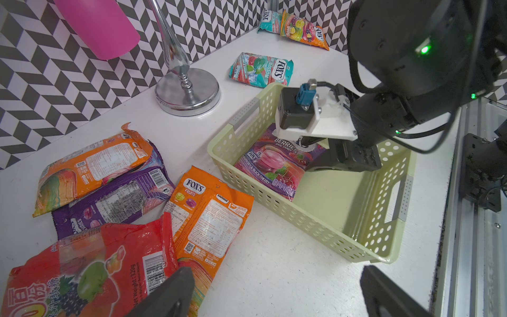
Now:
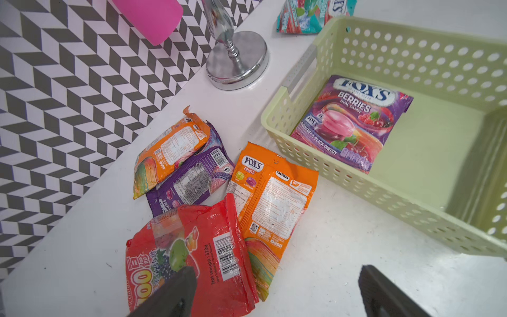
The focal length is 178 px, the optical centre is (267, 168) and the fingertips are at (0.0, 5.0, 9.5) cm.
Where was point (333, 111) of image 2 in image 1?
[270, 150]
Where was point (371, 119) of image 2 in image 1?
[297, 158]
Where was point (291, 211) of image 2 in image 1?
[227, 231]
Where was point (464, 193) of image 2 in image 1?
[353, 219]
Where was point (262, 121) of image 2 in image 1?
[208, 149]
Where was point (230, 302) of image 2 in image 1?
out of view
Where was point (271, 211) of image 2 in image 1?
[209, 231]
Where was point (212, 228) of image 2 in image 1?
[143, 247]
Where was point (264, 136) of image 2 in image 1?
[209, 163]
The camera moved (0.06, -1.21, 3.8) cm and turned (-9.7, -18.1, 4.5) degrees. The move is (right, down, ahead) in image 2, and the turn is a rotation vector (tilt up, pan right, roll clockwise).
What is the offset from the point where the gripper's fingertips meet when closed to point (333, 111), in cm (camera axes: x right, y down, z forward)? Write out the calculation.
Match in image 1: (270, 150)
Lens distortion: small
Without the rotation = (270, 150) rotated by (9.7, 18.1, -4.5) degrees = (327, 114)
Shift in x = 327 - 333 = -6 px, too small to triangulate
Depth by eye ≈ 26.9 cm
Right of the camera ≈ 10.1 cm
Down from the camera ≈ -8.2 cm
From the fingertips = (right, down, depth) - fingertips = (10.1, -8.2, 26.9) - (0.0, 5.0, 9.5) = (10.1, -13.2, 17.4) cm
Between the fingers? no
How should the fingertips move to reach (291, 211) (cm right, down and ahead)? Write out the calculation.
Match in image 1: (227, 231)
Lens distortion: small
Without the rotation = (227, 231) rotated by (9.7, 18.1, -4.5) degrees = (288, 198)
Shift in y = 198 - 211 = -13 px
Pixels from centre = 198 - 168 = 30 px
Depth = (focal length * move down - pixels from centre * move ahead) / shift = (178 * (-1.21) - 30 * 3.8) / (-13) = (-215.38 - 114) / (-13) = -329.38 / (-13) = 25.3 cm
Right of the camera ≈ 3.4 cm
Down from the camera ≈ 5.6 cm
From the fingertips = (right, down, depth) - fingertips = (3.4, 5.6, 25.3) - (0.0, 5.0, 9.5) = (3.4, 0.6, 15.8) cm
Between the fingers? no
